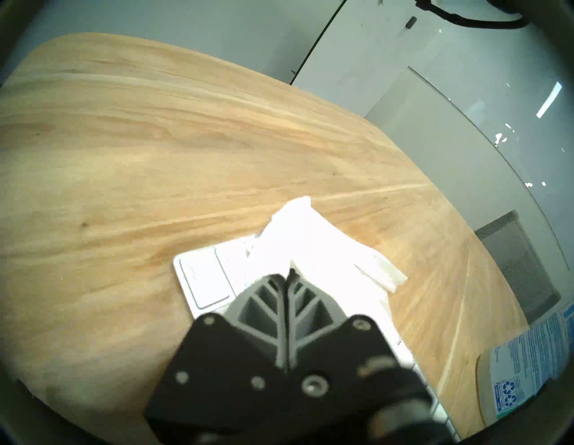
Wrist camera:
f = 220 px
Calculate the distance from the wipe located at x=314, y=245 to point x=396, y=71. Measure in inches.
103.5 inches
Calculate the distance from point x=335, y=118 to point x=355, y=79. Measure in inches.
71.8 inches
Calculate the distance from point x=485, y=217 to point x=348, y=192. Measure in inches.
97.2 inches
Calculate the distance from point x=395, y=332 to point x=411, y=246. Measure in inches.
6.2 inches
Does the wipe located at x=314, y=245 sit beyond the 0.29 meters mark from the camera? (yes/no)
no
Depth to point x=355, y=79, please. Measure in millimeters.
1867 millimeters
